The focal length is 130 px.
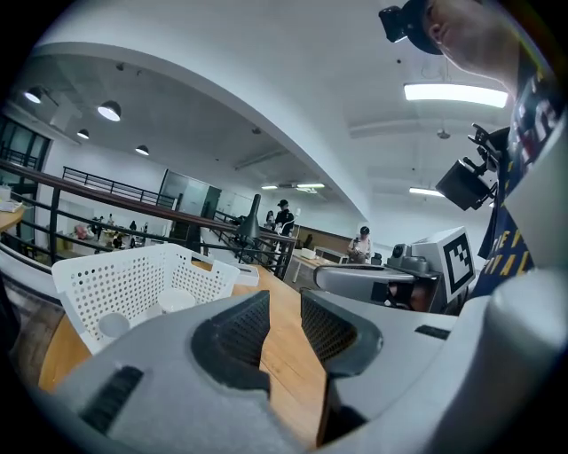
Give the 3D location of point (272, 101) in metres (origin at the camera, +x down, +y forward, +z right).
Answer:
(-1.402, 1.186, -0.128)

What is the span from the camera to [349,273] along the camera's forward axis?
0.120 meters

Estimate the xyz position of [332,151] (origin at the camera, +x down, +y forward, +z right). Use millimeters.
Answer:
(-1312, 2107, 863)

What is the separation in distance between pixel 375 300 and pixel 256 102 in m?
1.684

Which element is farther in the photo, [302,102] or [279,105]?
[302,102]

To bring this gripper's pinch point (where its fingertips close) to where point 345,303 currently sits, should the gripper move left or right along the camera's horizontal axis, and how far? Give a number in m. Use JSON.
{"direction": "right", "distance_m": 0.033}

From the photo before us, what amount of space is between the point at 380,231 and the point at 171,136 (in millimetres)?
7900

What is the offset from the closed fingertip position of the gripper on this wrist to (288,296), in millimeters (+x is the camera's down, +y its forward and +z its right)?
(342, 577, 22)

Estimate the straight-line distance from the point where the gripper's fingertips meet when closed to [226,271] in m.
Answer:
0.308

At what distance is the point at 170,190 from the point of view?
4.684 m

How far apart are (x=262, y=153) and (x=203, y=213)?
364.4 cm

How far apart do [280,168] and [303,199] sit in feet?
5.743

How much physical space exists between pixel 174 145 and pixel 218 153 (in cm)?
183.4

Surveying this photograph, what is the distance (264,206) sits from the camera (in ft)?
19.568

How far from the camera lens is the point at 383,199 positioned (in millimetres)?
3925

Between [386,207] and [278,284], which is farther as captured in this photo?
[386,207]

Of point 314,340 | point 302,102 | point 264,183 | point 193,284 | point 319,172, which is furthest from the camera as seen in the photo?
point 264,183

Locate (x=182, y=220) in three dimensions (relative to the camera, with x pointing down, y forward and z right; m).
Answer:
(-0.040, 0.915, -0.801)

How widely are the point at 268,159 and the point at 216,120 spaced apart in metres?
2.093

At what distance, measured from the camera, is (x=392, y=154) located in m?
2.391

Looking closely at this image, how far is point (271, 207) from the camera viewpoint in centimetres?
618.0

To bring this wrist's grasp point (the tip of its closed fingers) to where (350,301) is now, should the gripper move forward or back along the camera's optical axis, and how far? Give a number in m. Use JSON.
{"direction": "back", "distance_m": 0.033}

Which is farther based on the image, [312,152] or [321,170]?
[321,170]

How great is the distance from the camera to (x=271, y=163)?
475.6 centimetres

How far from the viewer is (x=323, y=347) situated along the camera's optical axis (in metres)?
0.073

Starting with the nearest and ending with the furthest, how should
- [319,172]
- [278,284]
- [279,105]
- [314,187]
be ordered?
1. [278,284]
2. [279,105]
3. [319,172]
4. [314,187]

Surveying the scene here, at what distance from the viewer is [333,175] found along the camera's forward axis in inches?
85.78
